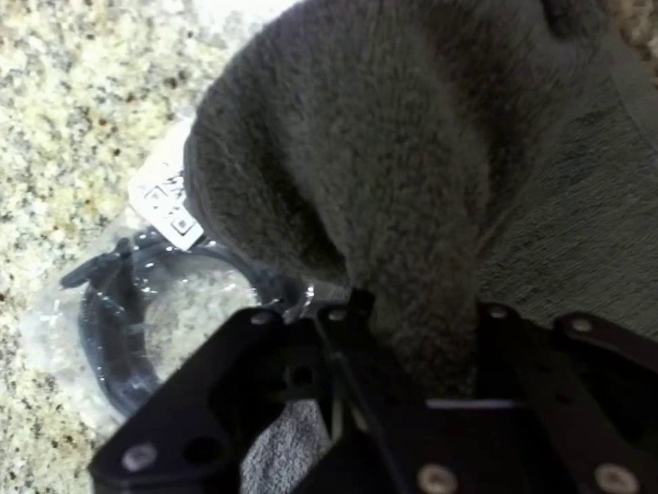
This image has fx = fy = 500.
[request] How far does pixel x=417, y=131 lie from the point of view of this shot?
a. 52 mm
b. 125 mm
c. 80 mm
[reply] b
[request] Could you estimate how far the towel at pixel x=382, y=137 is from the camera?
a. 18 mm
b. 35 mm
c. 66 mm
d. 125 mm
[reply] d
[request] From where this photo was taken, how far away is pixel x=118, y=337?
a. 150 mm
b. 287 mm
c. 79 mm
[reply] b
